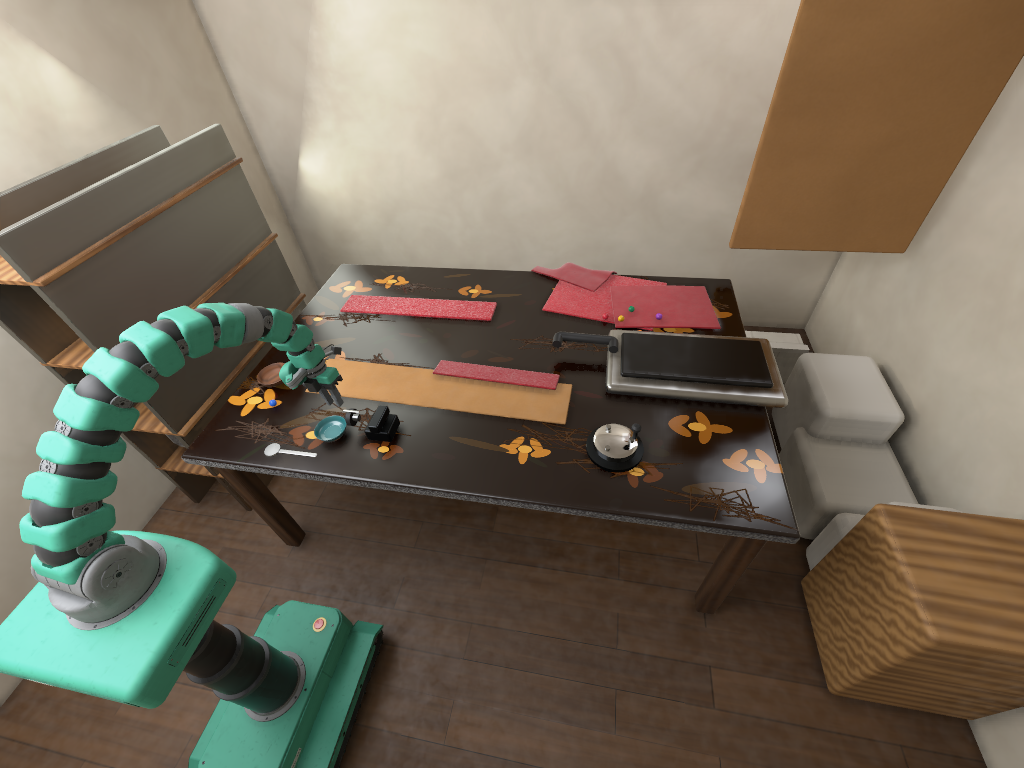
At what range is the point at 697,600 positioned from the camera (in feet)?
5.775

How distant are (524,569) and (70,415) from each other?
1.594 metres

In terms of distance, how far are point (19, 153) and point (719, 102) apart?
284.3 centimetres

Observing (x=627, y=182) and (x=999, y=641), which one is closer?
(x=999, y=641)

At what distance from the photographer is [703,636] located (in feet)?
5.625

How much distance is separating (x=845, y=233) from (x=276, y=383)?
94.51 inches

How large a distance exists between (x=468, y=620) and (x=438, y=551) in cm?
32.8

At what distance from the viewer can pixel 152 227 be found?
5.332 ft

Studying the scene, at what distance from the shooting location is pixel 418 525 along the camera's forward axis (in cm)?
211.8

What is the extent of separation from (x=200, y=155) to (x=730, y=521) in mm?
2309

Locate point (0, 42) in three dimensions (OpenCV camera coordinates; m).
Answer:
(-1.759, -1.174, 1.554)

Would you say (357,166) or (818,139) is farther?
(357,166)

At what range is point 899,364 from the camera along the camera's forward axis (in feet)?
6.463

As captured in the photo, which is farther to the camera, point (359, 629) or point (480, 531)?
point (480, 531)

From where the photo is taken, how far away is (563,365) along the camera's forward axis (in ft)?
5.710

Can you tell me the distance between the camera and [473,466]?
1.440 metres

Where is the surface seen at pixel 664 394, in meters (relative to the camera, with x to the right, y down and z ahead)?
(0.526, 0.036, 1.560)

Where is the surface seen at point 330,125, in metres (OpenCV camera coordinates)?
(-1.019, -1.451, 2.536)

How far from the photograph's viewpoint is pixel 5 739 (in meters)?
1.635

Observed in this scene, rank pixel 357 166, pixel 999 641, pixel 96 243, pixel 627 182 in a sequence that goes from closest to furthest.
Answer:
pixel 999 641 < pixel 96 243 < pixel 627 182 < pixel 357 166

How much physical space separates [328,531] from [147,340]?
4.934ft

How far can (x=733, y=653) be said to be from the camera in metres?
1.669

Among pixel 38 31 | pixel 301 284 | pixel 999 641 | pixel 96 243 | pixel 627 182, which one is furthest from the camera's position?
pixel 301 284
